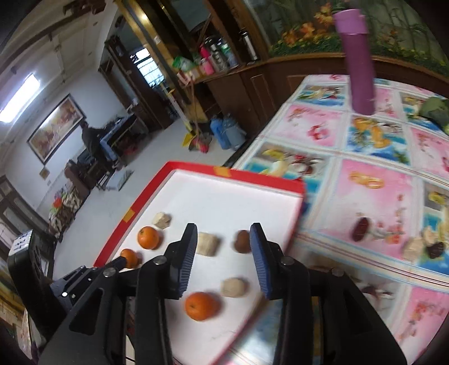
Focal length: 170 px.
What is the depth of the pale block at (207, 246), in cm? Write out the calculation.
Physical size ≈ 2.8 cm
Endpoints: (205, 256), (210, 233)
Size in the image = sqrt((210 - 205)^2 + (256 - 233)^2) = 24 px
Distance = focal length * physical size / size in the image = 170 * 2.8 / 24 = 19.8 cm
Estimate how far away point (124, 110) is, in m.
4.050
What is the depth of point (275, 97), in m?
1.287
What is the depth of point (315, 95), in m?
0.361
